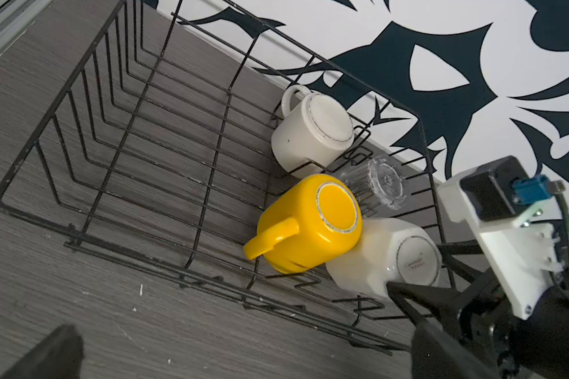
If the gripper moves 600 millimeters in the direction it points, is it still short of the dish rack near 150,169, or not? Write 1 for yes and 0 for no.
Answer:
0
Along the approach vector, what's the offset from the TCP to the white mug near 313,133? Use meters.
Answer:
0.316
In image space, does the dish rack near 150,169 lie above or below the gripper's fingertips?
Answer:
above
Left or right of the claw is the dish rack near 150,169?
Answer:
left
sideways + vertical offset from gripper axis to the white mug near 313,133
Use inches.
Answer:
right by 3.5, down by 3.1
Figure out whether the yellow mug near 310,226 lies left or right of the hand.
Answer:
right
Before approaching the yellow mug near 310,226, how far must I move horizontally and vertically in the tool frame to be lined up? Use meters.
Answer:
right by 0.066, down by 0.113
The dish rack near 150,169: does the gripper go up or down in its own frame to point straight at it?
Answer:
down
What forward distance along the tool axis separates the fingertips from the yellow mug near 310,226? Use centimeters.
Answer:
19.3
